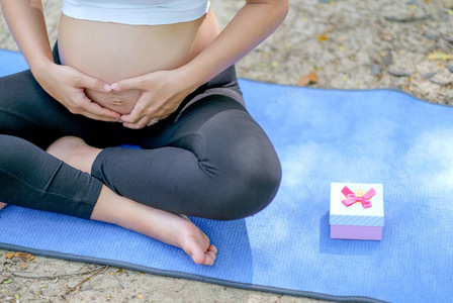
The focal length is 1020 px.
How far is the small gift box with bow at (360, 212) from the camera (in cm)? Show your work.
Edges: (356, 183), (356, 239)
Actual size ~ 10.2 cm
Size in pixels = 239 - 183 = 56 px
Distance from the camera = focal length * actual size / size in pixels = 1020 * 10.2 / 56 = 185.8 cm
